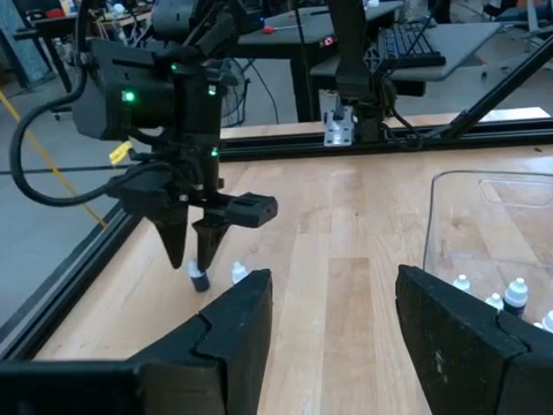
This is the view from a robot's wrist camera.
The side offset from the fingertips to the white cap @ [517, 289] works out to 19 cm right.
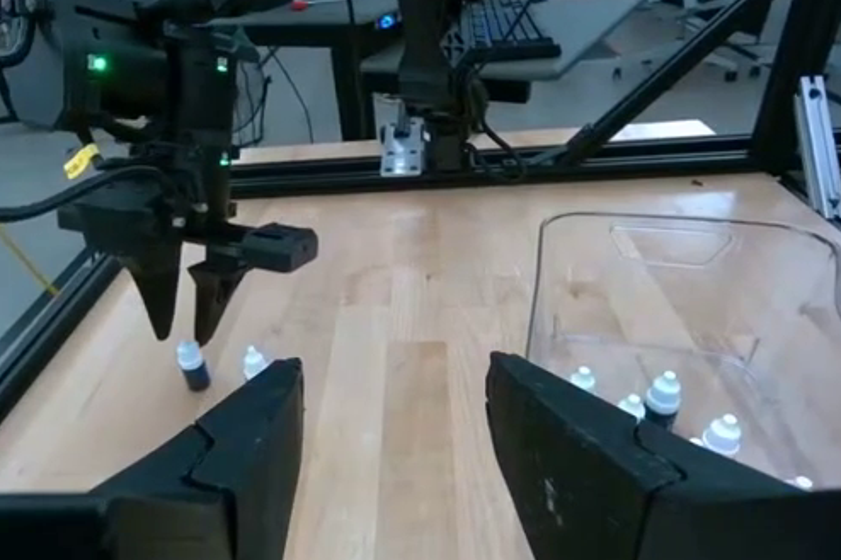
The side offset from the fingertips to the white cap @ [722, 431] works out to 20 cm right.
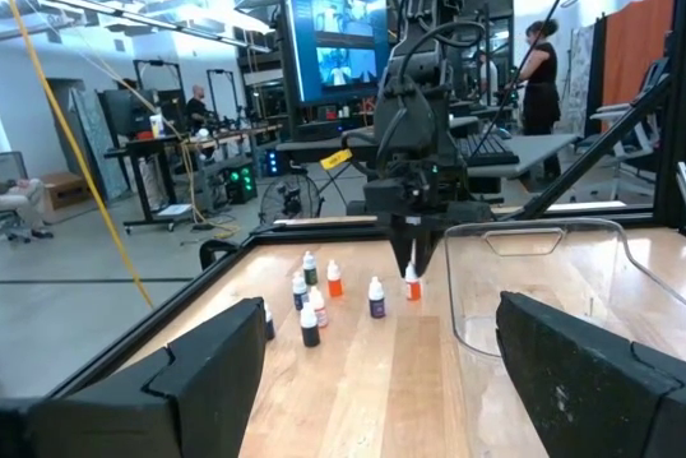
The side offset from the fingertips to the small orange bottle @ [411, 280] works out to 8 cm right.
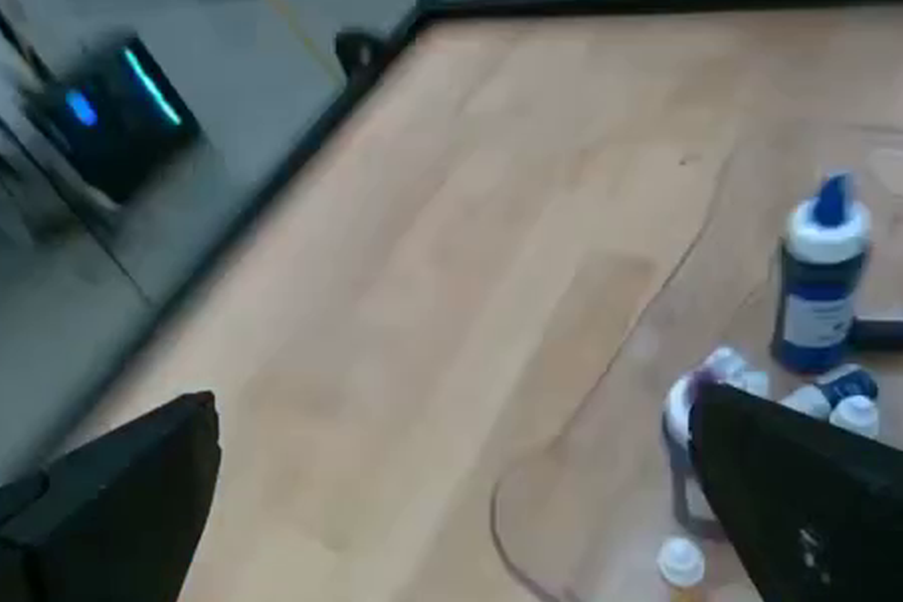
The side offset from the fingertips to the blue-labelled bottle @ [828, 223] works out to 17 cm right.
